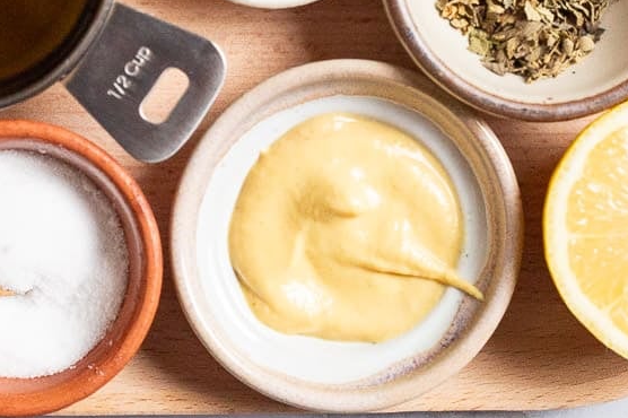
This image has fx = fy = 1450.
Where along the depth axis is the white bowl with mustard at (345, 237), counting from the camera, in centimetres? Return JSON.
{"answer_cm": 32.7}
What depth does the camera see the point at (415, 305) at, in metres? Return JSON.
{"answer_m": 0.331}
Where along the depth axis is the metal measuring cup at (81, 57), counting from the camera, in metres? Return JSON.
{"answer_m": 0.321}
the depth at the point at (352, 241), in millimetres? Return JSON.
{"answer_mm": 327}
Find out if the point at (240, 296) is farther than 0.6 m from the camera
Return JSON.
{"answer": false}
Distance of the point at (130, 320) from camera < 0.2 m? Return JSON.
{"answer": false}
